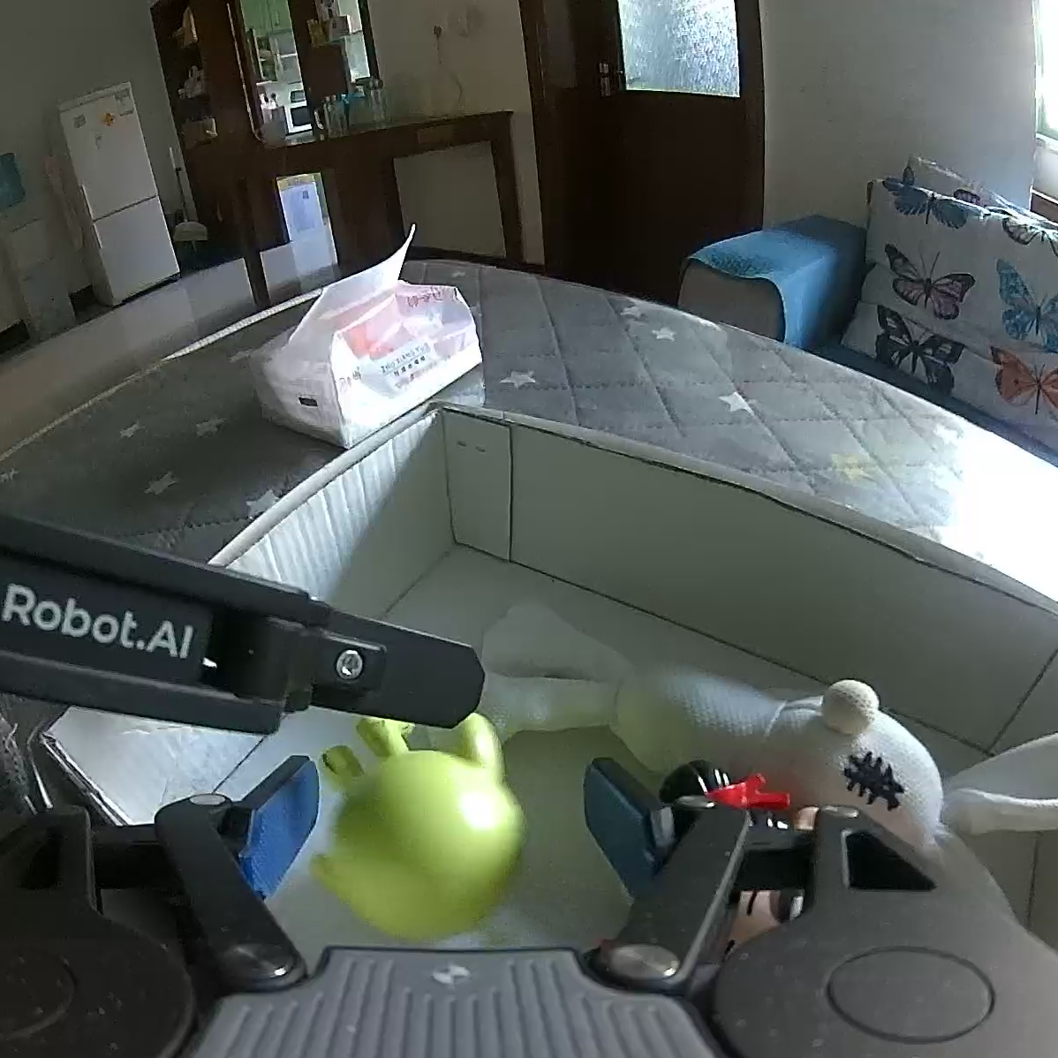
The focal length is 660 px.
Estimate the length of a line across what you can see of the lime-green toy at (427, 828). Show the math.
Actual span ≈ 4.6 cm
Edge pixels: (331, 832), (525, 824)
Apparent span = √((525 − 331)² + (832 − 824)²) = 194 px
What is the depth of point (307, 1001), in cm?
5.0
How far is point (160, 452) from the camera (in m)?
0.40
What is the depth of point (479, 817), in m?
0.14
